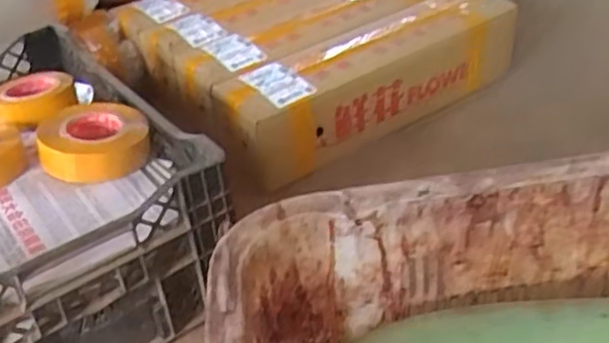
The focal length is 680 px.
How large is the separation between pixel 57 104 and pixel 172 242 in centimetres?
34.0

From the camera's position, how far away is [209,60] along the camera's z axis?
118.7 centimetres

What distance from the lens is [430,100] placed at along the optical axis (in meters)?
1.304

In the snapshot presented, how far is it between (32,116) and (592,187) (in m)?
0.773

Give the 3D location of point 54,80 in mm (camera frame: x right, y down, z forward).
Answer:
(-395, -144, 1050)

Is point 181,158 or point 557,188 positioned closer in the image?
point 557,188

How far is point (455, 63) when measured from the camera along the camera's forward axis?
126.7 centimetres

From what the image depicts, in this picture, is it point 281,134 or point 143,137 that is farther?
point 281,134

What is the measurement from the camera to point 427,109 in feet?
4.357

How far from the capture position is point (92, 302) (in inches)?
30.95

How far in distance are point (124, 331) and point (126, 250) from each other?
11.5 centimetres

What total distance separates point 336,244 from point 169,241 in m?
0.363

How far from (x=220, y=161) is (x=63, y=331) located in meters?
0.267

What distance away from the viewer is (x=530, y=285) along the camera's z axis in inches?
22.06

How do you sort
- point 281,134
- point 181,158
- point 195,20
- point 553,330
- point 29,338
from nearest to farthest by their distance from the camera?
point 553,330 < point 29,338 < point 181,158 < point 281,134 < point 195,20

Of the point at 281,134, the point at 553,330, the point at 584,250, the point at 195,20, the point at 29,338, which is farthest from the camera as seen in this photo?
the point at 195,20

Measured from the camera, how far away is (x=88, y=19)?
4.594ft

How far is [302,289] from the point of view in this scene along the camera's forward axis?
1.724ft

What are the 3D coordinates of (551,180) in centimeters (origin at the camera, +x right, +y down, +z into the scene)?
(18.3, 0.7, 50.8)

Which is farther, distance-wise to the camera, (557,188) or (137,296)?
(137,296)

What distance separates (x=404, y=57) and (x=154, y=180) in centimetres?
55.0

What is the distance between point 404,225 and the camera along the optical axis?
51.0 centimetres

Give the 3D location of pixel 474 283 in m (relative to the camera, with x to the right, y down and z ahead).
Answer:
(0.136, 0.089, 0.551)
